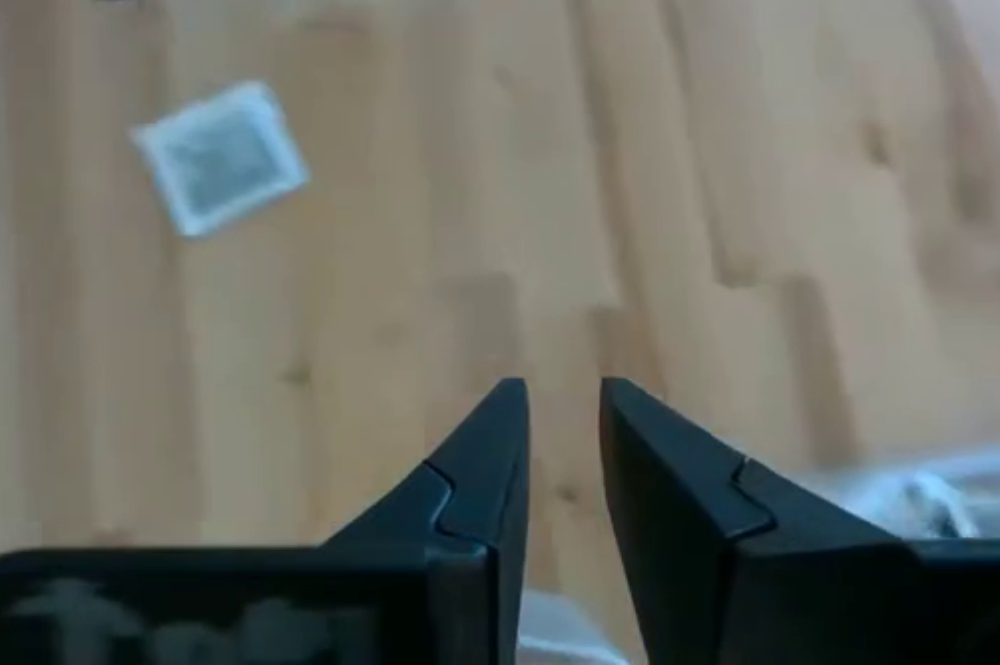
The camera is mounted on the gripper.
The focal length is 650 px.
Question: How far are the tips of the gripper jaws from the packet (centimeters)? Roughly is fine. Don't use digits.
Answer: Twenty-three centimetres

